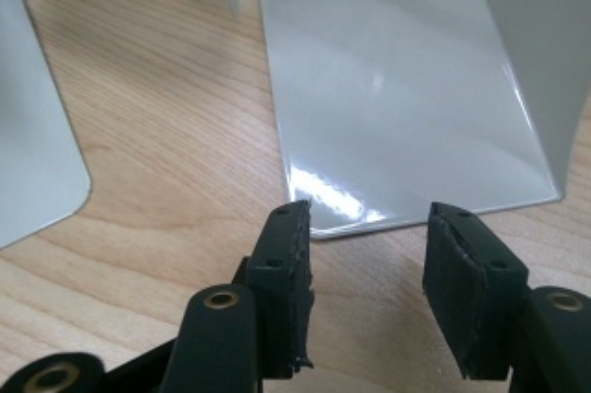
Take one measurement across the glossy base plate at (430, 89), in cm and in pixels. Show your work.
Physical size ≈ 10.3 cm
Edge pixels: (278, 118), (577, 118)
Size in the image = 577 − 278 = 299 px
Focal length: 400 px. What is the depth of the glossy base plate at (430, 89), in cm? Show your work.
Depth = focal length × physical size / size in the image = 400 × 10.3 / 299 = 13.8 cm
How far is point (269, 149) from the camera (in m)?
0.137
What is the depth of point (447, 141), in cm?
13.6
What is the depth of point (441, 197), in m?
0.130
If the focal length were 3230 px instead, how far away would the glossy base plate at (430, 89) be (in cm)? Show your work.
Depth = focal length × physical size / size in the image = 3230 × 10.3 / 299 = 111.3 cm
